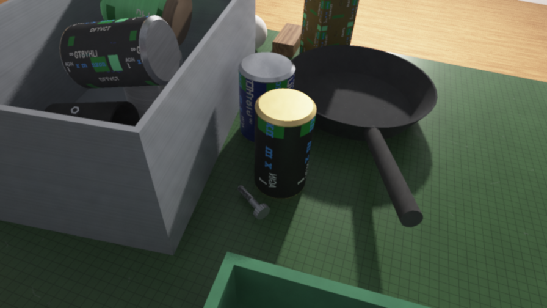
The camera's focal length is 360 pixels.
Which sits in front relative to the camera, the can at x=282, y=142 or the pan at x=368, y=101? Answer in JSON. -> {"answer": "can"}
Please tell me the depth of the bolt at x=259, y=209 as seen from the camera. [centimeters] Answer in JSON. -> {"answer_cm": 40.6}
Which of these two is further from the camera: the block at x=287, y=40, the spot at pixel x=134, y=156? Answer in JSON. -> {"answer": "block at x=287, y=40"}
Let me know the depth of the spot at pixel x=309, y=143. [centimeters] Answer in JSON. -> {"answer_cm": 39.7}
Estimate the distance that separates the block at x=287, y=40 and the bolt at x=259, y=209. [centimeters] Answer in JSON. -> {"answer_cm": 41.1}
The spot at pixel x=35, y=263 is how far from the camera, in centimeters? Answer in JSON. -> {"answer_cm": 36.6}
